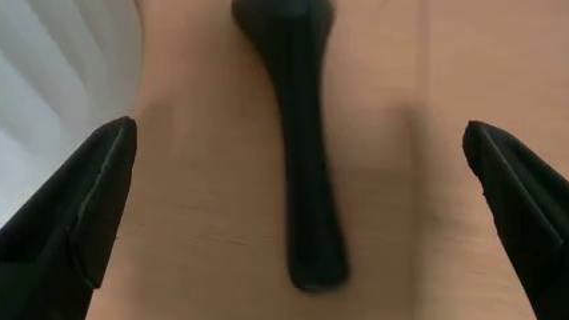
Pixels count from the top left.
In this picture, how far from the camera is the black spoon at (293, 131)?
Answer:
~188 millimetres
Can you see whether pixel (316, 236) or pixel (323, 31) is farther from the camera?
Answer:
Pixel (323, 31)
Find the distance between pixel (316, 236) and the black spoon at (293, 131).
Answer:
~45 millimetres
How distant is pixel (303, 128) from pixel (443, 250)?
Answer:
~78 millimetres
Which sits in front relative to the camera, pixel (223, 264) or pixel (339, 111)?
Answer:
Pixel (223, 264)
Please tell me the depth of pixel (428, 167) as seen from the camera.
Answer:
~203 millimetres
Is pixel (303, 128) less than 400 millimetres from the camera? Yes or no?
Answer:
Yes
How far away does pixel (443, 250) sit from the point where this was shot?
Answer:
~186 millimetres
